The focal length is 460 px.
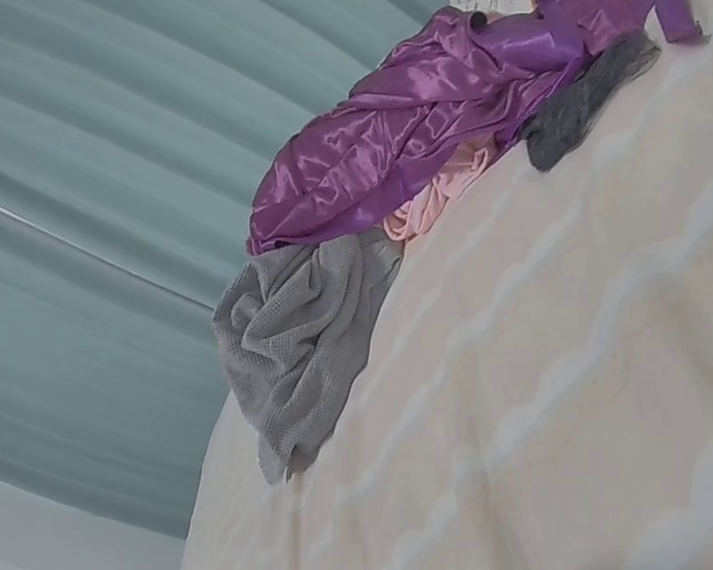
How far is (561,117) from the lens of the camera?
0.24m

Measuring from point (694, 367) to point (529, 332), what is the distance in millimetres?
84

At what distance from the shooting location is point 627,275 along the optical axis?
0.474 ft

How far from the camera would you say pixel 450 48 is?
32.6 cm

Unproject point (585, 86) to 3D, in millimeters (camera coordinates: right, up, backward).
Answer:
(115, 116, -232)

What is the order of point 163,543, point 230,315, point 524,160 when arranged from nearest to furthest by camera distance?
1. point 524,160
2. point 230,315
3. point 163,543

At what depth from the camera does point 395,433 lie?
0.25 meters

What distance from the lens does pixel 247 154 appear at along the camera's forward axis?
157.4 cm

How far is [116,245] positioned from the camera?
1.71 m

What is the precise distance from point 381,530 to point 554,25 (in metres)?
0.32

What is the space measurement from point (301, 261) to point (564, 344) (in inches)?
11.55

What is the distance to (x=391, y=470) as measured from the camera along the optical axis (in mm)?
234

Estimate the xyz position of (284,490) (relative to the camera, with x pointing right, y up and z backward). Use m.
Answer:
(-0.075, -0.183, -0.409)

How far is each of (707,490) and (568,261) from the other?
11.9 cm

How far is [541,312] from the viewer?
0.595ft

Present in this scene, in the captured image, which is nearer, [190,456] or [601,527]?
[601,527]

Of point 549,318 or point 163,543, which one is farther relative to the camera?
point 163,543

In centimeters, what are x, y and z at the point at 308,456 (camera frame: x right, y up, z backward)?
(-4.6, -14.0, -38.0)

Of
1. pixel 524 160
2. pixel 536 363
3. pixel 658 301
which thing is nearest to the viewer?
pixel 658 301

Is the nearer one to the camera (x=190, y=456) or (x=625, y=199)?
(x=625, y=199)

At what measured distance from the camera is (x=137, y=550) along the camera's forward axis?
236.1 cm

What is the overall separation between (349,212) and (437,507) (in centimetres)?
29.2

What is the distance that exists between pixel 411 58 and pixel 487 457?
0.32m
